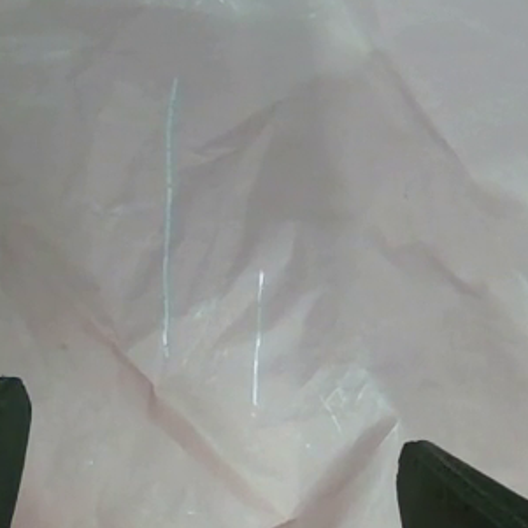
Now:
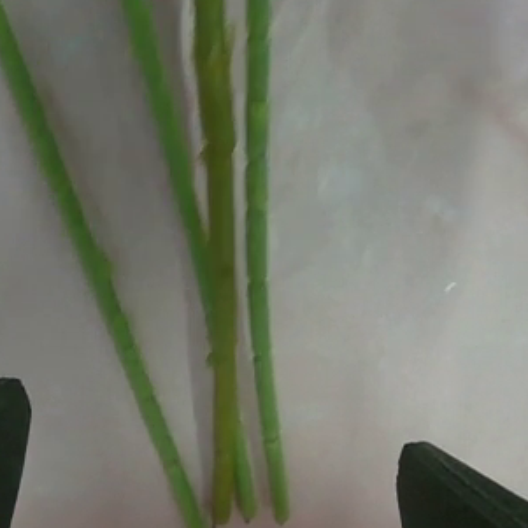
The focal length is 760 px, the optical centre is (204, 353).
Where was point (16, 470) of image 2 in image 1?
on the gripper
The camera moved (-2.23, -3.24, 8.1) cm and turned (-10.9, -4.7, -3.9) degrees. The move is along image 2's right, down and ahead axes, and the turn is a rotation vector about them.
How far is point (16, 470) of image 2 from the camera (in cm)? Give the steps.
Same point in image 1: it moves with the camera, so can't triangulate
Estimated depth: about 15.1 cm
